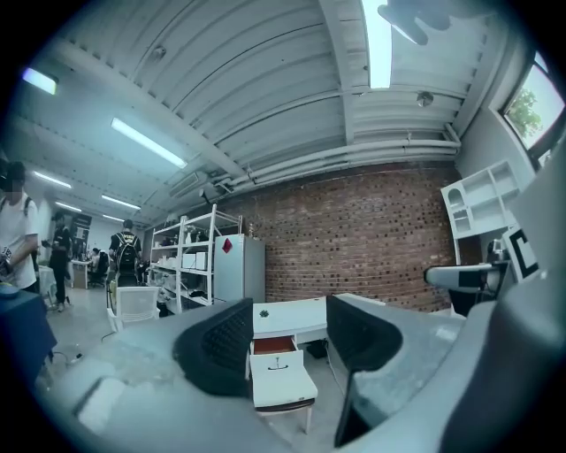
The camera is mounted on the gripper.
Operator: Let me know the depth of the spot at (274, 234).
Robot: 2.01m
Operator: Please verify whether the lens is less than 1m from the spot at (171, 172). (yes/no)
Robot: No
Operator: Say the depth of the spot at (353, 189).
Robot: 1.69m
